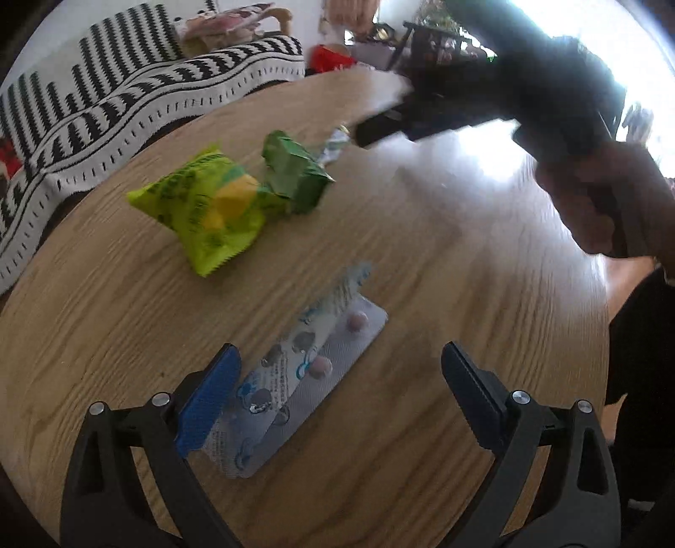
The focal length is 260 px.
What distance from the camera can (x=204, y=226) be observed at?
0.400ft

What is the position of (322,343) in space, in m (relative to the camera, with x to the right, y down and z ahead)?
(-0.008, 0.035, 0.125)

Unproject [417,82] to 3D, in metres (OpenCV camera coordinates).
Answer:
(0.037, -0.090, 0.094)

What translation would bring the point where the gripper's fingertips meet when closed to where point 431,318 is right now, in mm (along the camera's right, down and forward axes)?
(52, -10, 6)

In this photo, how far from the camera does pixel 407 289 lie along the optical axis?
14.5cm

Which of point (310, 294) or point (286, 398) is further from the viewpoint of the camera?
point (310, 294)

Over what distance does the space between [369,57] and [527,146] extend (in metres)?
2.664

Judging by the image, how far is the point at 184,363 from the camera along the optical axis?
11.3 centimetres

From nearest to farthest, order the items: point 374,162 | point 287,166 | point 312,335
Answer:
point 312,335 → point 287,166 → point 374,162

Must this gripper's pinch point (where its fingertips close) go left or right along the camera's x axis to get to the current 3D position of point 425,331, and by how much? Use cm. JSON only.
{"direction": "right", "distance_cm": 4.7}

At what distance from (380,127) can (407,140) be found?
0.462 feet

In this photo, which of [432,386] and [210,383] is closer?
[210,383]

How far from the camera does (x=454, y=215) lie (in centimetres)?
18.4

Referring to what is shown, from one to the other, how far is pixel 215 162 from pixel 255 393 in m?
0.130

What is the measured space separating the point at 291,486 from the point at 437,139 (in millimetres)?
337

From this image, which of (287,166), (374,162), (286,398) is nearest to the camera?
(286,398)

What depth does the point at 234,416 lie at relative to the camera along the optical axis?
101 millimetres

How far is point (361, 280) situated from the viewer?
0.147 meters

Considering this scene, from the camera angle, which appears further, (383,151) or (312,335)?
(383,151)

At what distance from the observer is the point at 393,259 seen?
0.157 meters

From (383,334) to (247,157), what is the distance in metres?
0.199

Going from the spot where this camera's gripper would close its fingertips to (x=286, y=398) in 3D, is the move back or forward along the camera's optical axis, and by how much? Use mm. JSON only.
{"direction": "back", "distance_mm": 24}

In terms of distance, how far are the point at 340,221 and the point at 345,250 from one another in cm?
2.6

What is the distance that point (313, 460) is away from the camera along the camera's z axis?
0.093 m

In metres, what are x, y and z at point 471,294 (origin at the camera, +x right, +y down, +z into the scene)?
(0.082, 0.013, 0.145)

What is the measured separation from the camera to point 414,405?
4.31 inches

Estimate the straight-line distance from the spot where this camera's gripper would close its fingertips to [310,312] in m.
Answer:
0.021
